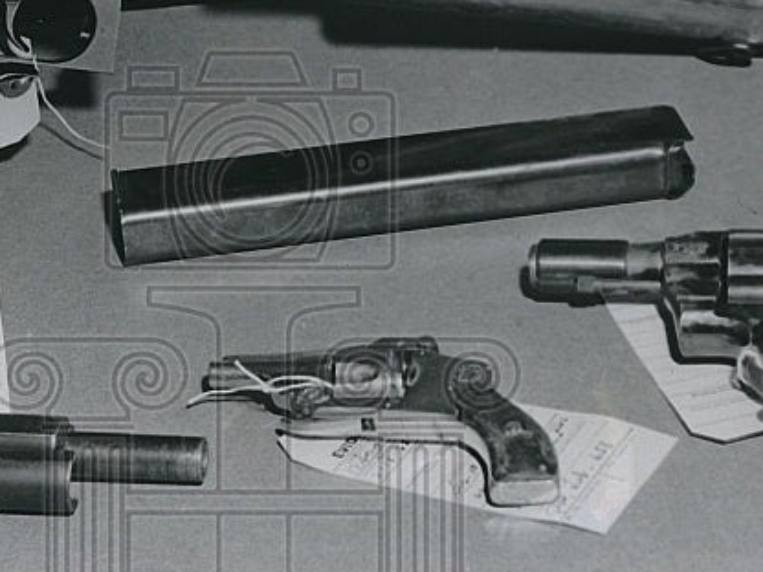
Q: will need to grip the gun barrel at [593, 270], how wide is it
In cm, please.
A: 2 centimeters
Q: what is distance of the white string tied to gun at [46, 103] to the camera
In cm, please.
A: 92 centimeters
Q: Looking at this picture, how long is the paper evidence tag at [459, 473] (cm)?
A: 11 centimeters
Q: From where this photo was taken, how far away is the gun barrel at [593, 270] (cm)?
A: 82 centimeters
